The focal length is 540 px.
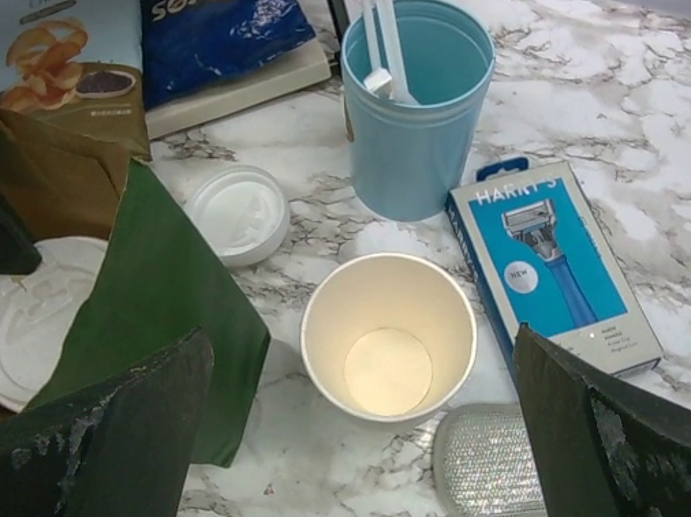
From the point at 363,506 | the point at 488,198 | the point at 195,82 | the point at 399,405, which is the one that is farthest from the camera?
the point at 195,82

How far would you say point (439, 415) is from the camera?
422 millimetres

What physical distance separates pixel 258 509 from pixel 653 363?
0.325m

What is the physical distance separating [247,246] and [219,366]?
161 mm

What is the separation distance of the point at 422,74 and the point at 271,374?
27.9 cm

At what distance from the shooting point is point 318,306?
0.939 feet

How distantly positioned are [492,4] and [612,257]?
33.6cm

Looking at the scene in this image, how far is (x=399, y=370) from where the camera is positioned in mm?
363

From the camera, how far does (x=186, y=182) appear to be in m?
0.523

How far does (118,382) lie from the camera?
10.9cm

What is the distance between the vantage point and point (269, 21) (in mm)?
480

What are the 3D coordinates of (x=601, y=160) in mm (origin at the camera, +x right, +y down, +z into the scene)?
(251, -97, 511)

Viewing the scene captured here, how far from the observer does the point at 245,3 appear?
1.585ft

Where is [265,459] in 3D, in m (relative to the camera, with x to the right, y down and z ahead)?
(-0.062, 0.156, 0.415)

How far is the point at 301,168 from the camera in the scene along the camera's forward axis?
1.715 feet

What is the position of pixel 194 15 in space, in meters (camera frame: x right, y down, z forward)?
(-0.141, -0.227, 0.516)

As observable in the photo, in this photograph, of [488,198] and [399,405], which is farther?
[488,198]

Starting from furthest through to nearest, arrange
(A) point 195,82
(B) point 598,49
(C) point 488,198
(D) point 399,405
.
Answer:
(B) point 598,49, (A) point 195,82, (C) point 488,198, (D) point 399,405

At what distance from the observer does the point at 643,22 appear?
1.912 feet

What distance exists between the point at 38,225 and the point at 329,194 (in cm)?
26.3

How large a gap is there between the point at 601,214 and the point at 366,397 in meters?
0.292

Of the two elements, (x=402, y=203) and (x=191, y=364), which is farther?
(x=402, y=203)
